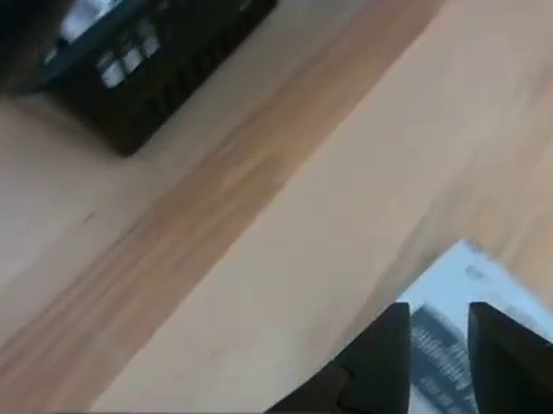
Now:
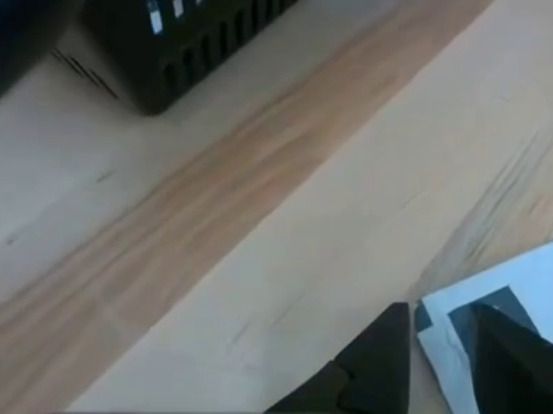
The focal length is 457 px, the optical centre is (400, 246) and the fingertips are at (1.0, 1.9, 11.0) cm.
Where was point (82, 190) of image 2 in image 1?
[69, 231]
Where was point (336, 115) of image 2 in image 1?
[295, 139]
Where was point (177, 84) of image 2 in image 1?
[145, 128]
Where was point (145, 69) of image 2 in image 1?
[112, 120]
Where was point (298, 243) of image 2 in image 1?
[268, 261]
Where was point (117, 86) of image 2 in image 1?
[90, 136]
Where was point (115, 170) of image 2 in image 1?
[98, 210]
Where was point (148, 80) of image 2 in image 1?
[117, 128]
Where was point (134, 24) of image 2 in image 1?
[96, 86]
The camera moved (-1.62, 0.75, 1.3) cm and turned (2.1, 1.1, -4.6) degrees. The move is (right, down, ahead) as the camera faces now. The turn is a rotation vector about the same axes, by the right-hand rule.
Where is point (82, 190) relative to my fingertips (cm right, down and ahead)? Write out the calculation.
In image 1: (69, 231)
Lens distortion: small
Corrected for the turn = (69, 231) rotated by (-2.1, -1.1, 4.6) degrees = (58, 220)
Parallax in y = 220 - 190 = 30 px
Pixels from centre = 220 - 246 = -26 px
Depth = (focal length * move down - pixels from centre * move ahead) / parallax = (457 * 0.75 - (-26) * 1.3) / 30 = (342.75 - (-33.8)) / 30 = 376.55 / 30 = 12.6 cm
Right of the camera = (x - centre x) * depth / focal length = (82 - 400) * 12.6 / 457 = -8.8 cm
Down from the camera = (y - centre y) * depth / focal length = (190 - 246) * 12.6 / 457 = -1.5 cm
Offset = (right, down, depth) - fingertips = (-8.8, -1.5, 12.6) - (1.0, 1.9, 11.0) = (-9.8, -3.4, 1.6) cm
Is that point where the fingertips would close? no
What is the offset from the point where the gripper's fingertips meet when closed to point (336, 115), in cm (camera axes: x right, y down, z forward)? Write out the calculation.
In image 1: (295, 139)
Lens distortion: small
Corrected for the turn = (295, 139) rotated by (-2.1, -1.1, 4.6) degrees = (295, 148)
Parallax in x = 295 - 336 = -41 px
Pixels from centre = 295 - 400 = -105 px
Depth = (focal length * move right - pixels from centre * move ahead) / parallax = (457 * (-1.62) - (-105) * 1.3) / (-41) = (-740.34 - (-136.5)) / (-41) = -603.84 / (-41) = 14.7 cm
Right of the camera = (x - centre x) * depth / focal length = (336 - 400) * 14.7 / 457 = -2.1 cm
Down from the camera = (y - centre y) * depth / focal length = (115 - 246) * 14.7 / 457 = -4.2 cm
Offset = (right, down, depth) - fingertips = (-2.1, -4.2, 14.7) - (1.0, 1.9, 11.0) = (-3.1, -6.1, 3.7) cm
Is that point where the fingertips would close? no
